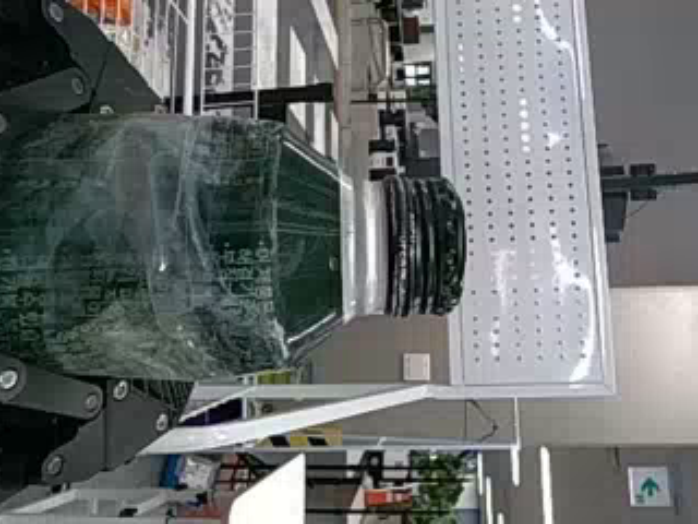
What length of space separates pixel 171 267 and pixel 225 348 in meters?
0.020

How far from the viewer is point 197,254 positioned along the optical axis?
0.091 m

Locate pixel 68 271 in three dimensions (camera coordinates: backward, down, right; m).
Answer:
(-0.093, 0.002, -0.053)

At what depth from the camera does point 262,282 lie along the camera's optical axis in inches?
3.60

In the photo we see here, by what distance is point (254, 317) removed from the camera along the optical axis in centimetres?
9.3

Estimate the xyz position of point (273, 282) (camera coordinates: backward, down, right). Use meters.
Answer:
(-0.092, 0.004, -0.014)

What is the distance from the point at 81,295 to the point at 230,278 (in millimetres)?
29

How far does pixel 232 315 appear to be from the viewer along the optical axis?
0.305ft

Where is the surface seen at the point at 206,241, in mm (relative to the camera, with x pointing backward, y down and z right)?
(-92, -4, -27)

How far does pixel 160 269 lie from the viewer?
9.1 cm

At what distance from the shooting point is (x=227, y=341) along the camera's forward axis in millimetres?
96

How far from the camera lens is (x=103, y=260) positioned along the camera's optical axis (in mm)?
93

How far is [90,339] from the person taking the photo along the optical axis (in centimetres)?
9.6

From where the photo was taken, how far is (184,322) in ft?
0.306
